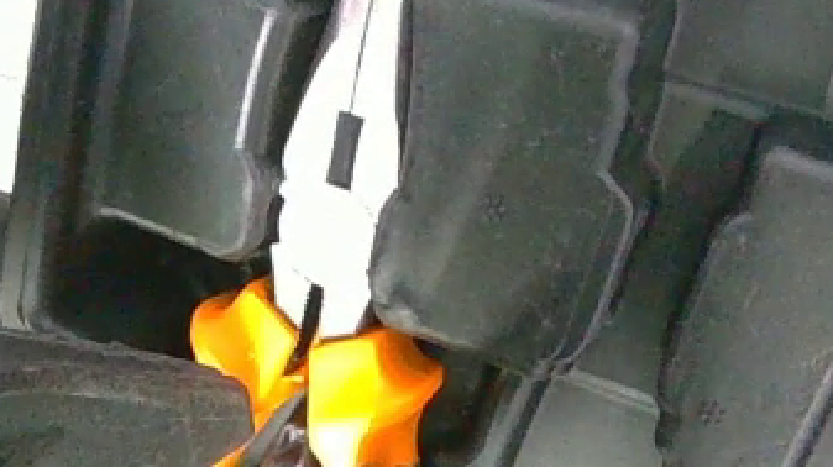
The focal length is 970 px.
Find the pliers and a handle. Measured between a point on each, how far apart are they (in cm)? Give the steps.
Pliers: at (292, 334), depth ≈ 14.8 cm
Handle: at (369, 381), depth ≈ 14.4 cm
Offset across the image ≈ 1.4 cm
Depth offset = 14.8 - 14.4 = 0.4 cm
Total distance = sqrt(offset across the image^2 + depth offset^2) = sqrt(1.4^2 + 0.4^2) = 1.5 cm
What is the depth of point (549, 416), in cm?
15.2
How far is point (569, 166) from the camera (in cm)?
11.9
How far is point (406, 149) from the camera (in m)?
0.127
